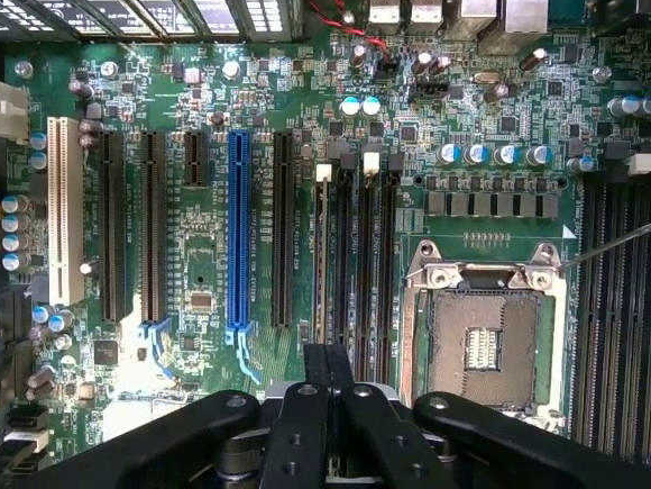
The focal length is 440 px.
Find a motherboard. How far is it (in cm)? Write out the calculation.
Pixel: (238, 205)
Edges: (14, 240), (584, 211)
Apparent span = sqrt((584 - 14)^2 + (240 - 211)^2) = 571 px
Actual span: about 26.9 cm
Distance from the camera = focal length * actual span / apparent span = 440 * 26.9 / 571 = 20.7 cm
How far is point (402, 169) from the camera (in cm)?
19.4
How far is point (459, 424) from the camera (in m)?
0.098
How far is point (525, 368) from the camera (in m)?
0.208
